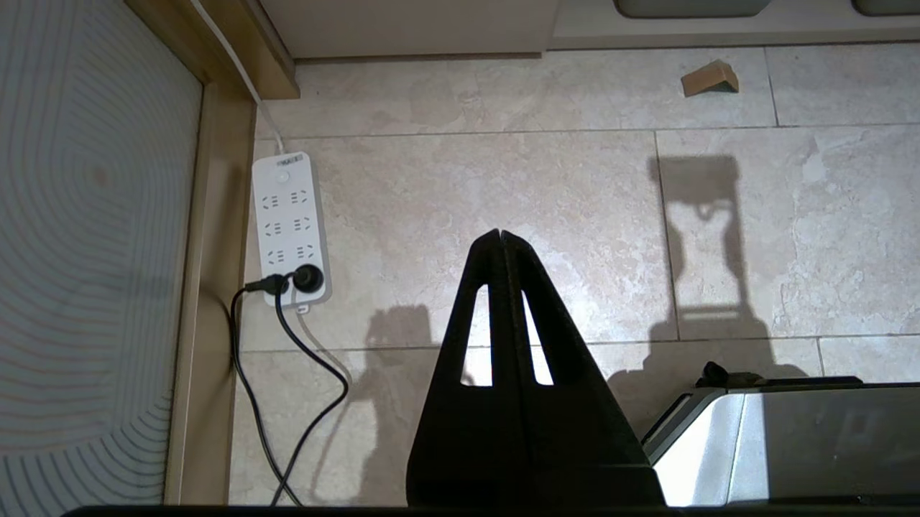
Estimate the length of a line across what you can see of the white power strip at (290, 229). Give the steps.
Actual span ≈ 22.6 cm
Edges: (281, 155), (299, 304)
Span in the image = √((299 − 281)² + (304 − 155)²) = 150 px
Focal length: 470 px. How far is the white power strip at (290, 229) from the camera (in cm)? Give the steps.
Depth = focal length × actual span ÷ span in the image = 470 × 22.6 ÷ 150 = 70.8 cm
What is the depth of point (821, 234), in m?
0.70
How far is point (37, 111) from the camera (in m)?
0.39
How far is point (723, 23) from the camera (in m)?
0.73
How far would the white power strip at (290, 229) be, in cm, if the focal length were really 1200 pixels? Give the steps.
Depth = focal length × actual span ÷ span in the image = 1200 × 22.6 ÷ 150 = 180.8 cm
